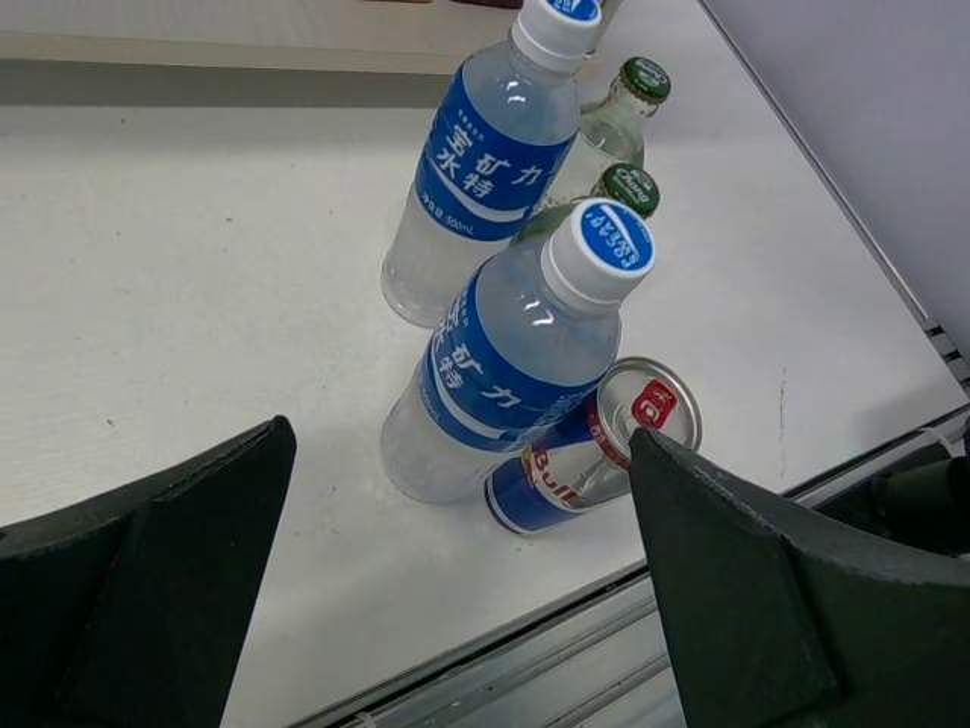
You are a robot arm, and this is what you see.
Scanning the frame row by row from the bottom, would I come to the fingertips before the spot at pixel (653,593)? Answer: No.
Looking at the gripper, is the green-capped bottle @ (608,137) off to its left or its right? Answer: Should be right.
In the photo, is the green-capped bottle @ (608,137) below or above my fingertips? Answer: In the photo, the green-capped bottle @ (608,137) is above the fingertips.
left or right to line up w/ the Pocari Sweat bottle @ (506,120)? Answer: Pretty sure it's right.
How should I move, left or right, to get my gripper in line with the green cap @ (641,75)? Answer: I'd say right.
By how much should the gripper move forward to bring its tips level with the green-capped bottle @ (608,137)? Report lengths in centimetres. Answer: Roughly 21.0 centimeters.
